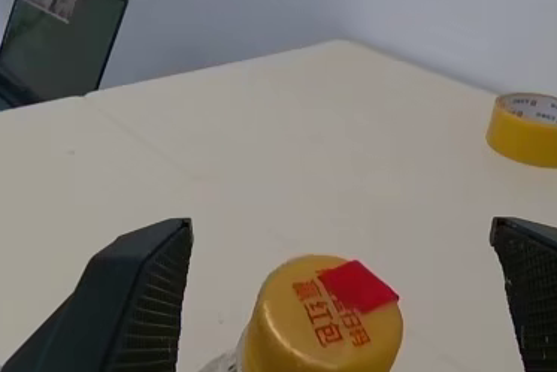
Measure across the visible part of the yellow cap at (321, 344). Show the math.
True span ≈ 2.6 cm
Opposite edges: (251, 319), (389, 368)
Span in the image = √((389 − 251)² + (368 − 319)²) = 146 px
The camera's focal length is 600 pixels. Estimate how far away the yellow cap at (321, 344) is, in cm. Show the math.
Depth = focal length × true span / span in the image = 600 × 2.6 / 146 = 10.7 cm
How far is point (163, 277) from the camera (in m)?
0.085
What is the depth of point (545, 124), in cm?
55.4
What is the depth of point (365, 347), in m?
0.104
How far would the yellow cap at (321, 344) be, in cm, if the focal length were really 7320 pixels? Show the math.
Depth = focal length × true span / span in the image = 7320 × 2.6 / 146 = 130.4 cm
